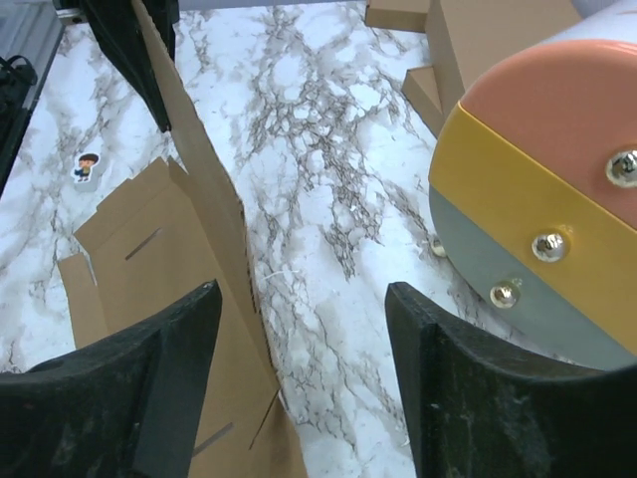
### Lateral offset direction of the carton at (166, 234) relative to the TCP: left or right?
Left.

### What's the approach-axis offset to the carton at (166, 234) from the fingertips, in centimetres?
Approx. 16 cm.

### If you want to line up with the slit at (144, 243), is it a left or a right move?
Left.

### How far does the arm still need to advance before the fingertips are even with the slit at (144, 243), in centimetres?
Approx. 16 cm.

